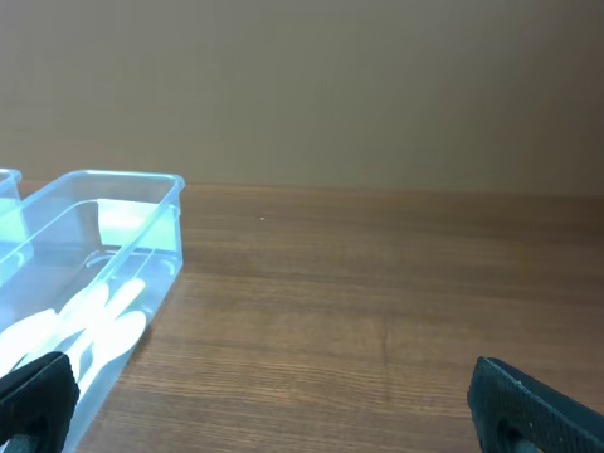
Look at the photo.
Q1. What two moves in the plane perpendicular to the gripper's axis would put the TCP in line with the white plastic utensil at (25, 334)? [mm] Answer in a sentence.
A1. The gripper should go 209 millimeters to the left and 155 millimeters down.

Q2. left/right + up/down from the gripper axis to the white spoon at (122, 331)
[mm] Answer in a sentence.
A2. To center the white spoon at (122, 331) on the tool axis, the gripper moves 130 millimeters to the left and 159 millimeters down.

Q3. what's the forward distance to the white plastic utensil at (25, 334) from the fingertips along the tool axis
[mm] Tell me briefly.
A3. Approx. 200 millimeters.

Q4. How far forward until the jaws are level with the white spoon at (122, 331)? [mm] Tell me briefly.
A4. Approximately 209 millimeters.

